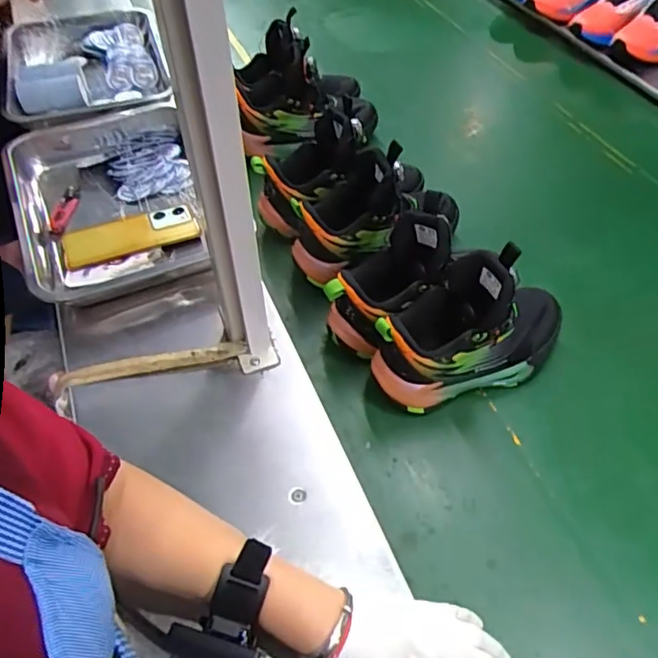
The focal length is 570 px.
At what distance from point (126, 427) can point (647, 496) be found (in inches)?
20.38

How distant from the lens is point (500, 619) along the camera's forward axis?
490 mm

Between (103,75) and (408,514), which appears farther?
(103,75)

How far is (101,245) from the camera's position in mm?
717

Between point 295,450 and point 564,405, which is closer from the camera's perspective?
point 295,450

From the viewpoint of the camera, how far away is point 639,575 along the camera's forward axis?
511 mm

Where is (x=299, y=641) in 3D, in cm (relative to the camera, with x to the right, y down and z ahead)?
(-2.1, 22.0, 40.6)

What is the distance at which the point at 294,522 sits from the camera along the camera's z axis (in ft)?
1.67

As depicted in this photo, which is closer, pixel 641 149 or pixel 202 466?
pixel 202 466

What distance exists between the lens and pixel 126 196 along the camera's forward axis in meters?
0.79

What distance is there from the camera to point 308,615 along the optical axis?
40.9 cm

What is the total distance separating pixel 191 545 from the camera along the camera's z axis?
16.64 inches

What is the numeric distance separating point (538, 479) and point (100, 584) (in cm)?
42.5

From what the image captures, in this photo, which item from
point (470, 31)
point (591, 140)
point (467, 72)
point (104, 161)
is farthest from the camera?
point (470, 31)

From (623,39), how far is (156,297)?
96.1 cm

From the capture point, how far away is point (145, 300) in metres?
0.70

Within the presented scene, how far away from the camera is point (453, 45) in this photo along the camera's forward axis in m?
1.10

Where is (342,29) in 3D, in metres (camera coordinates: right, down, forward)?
(0.028, -0.611, 1.141)

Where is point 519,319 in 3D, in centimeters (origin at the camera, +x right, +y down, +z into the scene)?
(20.9, -1.1, 61.5)

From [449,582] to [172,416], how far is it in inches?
12.17

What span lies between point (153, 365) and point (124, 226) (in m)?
0.23

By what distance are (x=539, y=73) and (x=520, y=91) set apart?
6.10 inches

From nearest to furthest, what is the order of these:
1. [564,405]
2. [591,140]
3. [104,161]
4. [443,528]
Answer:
[443,528] < [564,405] < [104,161] < [591,140]
